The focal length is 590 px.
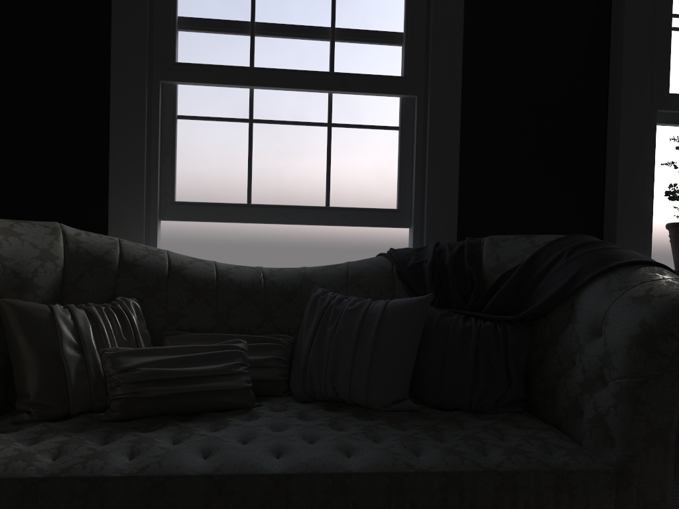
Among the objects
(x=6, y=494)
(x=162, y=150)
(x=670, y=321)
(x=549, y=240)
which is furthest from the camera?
(x=162, y=150)

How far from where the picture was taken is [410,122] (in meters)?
3.26

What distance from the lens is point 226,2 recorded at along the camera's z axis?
122 inches

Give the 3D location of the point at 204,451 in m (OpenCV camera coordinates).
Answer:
(-0.40, 0.55, 1.74)

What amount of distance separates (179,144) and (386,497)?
2.21 metres

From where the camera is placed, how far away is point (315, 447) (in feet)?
5.81

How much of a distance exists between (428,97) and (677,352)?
195cm

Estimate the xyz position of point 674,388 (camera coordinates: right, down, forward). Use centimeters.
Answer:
(98, 36, 173)

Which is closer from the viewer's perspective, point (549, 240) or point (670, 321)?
point (670, 321)

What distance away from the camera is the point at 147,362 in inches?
80.1

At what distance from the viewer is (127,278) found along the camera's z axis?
2473 millimetres

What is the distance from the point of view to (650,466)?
1.73 meters

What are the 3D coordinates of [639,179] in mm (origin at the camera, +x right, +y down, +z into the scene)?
(1705, -491, 3341)

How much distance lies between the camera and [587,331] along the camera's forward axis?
2.02m

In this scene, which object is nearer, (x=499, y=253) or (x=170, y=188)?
(x=499, y=253)

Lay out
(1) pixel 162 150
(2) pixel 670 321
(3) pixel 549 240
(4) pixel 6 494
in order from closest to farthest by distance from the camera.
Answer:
(4) pixel 6 494 < (2) pixel 670 321 < (3) pixel 549 240 < (1) pixel 162 150

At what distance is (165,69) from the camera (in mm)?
3044

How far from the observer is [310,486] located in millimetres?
1635

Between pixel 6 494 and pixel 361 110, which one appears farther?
pixel 361 110

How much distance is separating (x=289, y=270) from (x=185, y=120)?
1.08 meters

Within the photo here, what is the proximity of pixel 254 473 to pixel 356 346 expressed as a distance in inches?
28.9

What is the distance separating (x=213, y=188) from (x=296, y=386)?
1312 mm

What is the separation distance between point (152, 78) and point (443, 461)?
2.39 m
